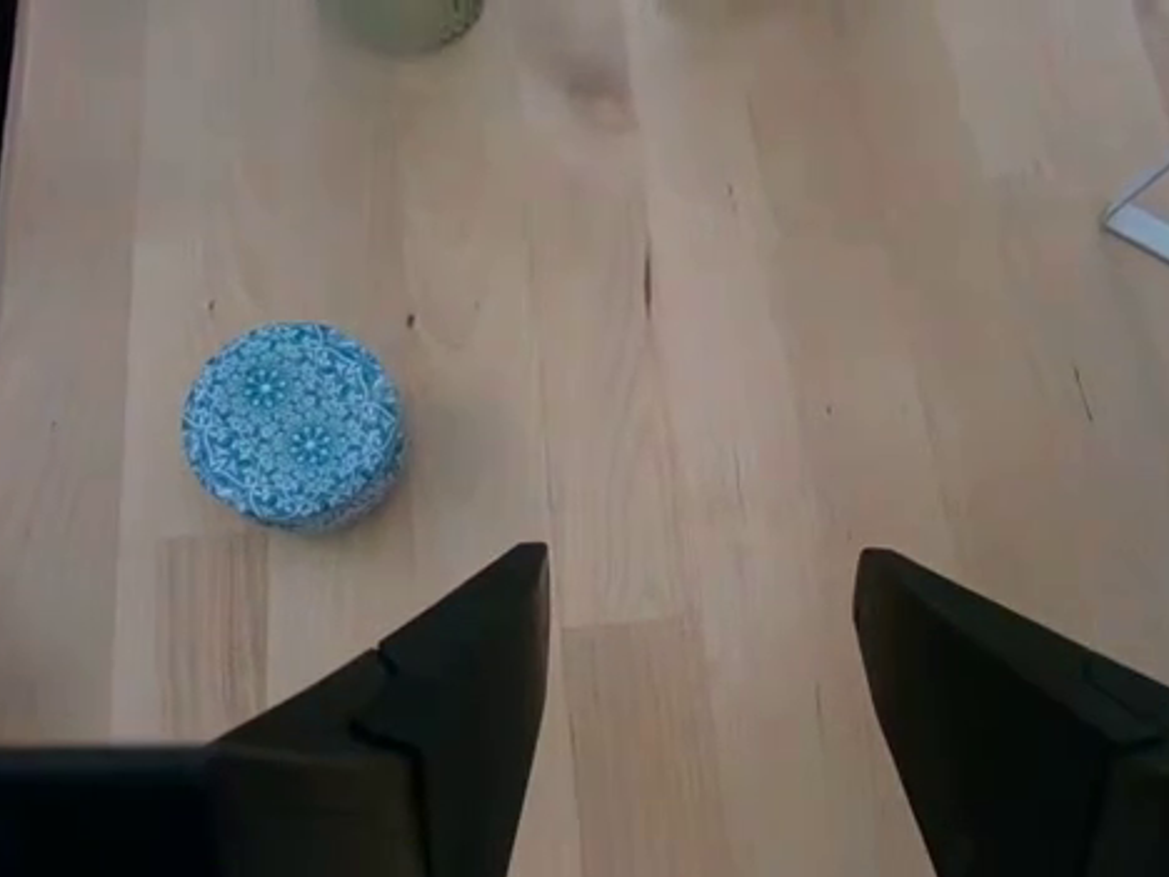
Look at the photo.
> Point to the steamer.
Not visible.
> Where in the image do you see a blue holder, and how far from the camera (in centimeters)?
(x=291, y=423), 23.7 cm
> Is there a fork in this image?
No.
